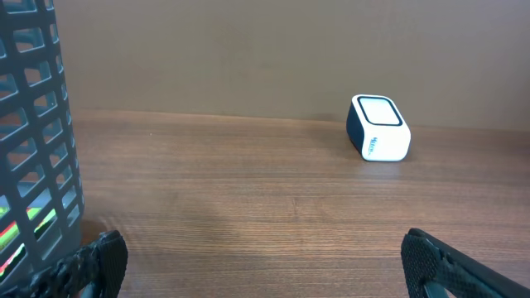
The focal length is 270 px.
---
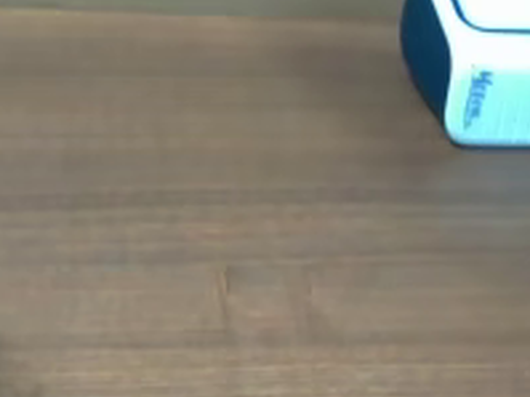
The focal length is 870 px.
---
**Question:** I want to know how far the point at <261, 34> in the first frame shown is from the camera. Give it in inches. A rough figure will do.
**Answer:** I'd say 21 in.

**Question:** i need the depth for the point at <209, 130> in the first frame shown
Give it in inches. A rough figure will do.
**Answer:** Maybe 22 in.

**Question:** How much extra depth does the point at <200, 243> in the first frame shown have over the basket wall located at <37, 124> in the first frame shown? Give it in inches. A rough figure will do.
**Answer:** About 4 in.

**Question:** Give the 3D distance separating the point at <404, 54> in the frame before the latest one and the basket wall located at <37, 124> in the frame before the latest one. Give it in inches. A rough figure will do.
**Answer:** ~25 in

